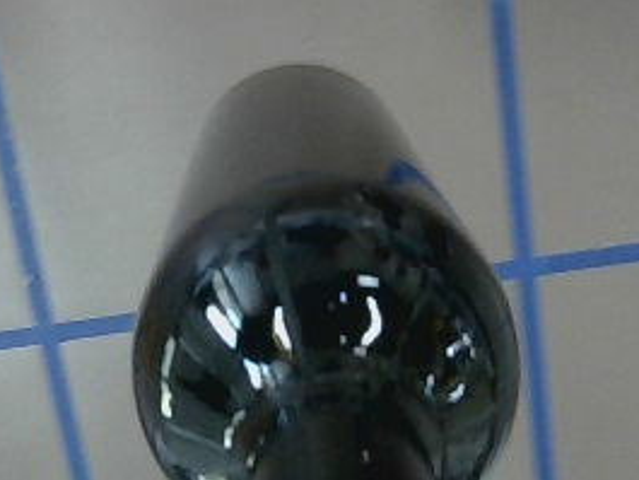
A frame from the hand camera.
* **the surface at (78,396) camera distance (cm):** 58.1
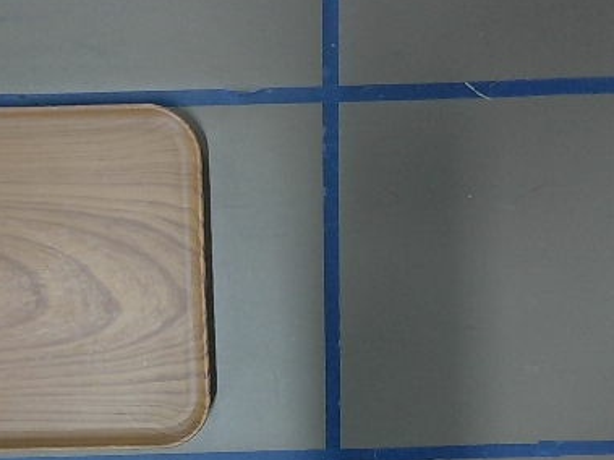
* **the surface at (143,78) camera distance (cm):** 46.4
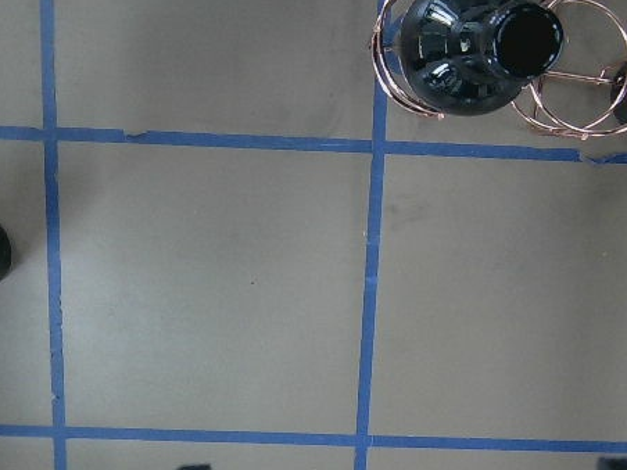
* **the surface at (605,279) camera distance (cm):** 49.6
